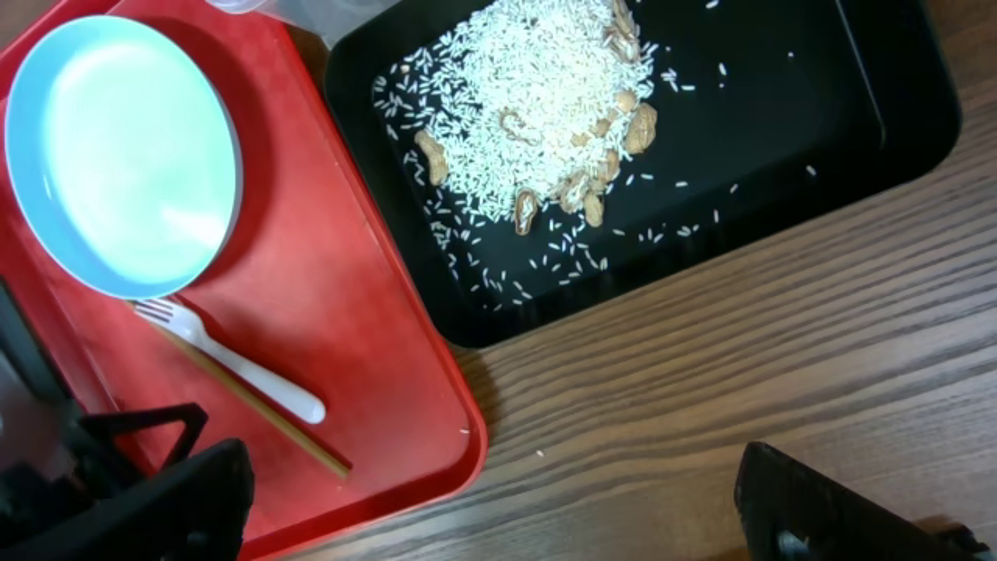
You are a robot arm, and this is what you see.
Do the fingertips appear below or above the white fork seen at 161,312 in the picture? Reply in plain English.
In the picture, the fingertips are below the white fork seen at 161,312.
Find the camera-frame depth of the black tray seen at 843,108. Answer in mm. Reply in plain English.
Roughly 262 mm.
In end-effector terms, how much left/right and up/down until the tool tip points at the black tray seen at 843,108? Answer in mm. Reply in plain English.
Shift 181 mm to the right and 44 mm up.
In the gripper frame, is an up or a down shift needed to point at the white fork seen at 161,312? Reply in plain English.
In the gripper's own frame, pointing straight at the white fork seen at 161,312 requires the gripper to move down.
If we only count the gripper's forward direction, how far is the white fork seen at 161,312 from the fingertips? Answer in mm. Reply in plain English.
252 mm ahead.
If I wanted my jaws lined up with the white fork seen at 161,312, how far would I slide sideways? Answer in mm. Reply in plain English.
Something like 246 mm to the left.
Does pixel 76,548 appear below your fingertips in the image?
Yes.
